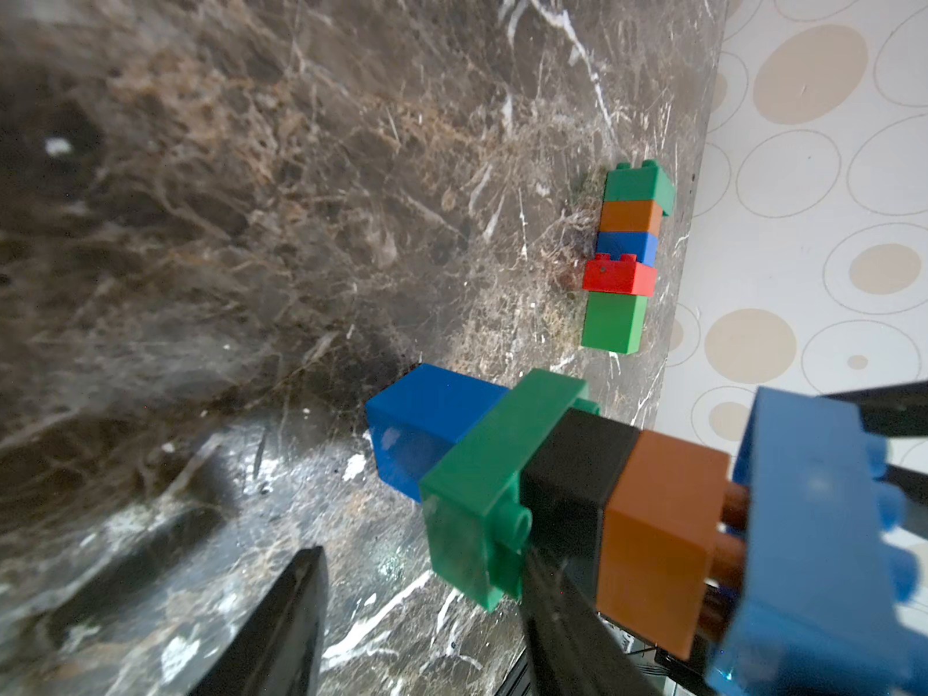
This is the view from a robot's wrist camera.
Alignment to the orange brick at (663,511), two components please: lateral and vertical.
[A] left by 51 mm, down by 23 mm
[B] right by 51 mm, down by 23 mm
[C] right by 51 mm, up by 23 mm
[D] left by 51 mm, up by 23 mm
[C] right by 51 mm, up by 23 mm
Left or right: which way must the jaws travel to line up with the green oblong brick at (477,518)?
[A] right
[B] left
[A] right
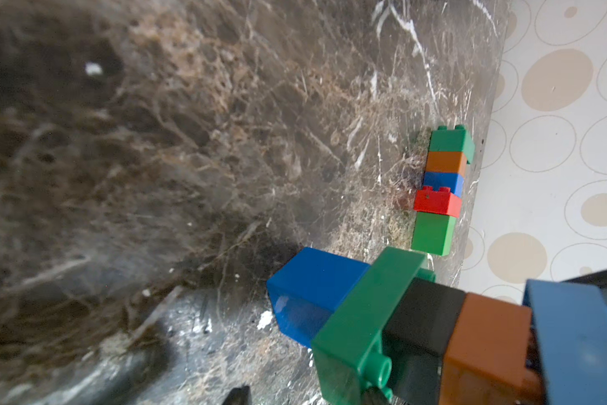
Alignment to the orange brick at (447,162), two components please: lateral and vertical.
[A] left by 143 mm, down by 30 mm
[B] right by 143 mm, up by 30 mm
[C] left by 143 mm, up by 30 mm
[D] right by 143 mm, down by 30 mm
[B] right by 143 mm, up by 30 mm
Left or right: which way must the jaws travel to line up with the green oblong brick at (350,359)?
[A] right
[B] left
[A] right
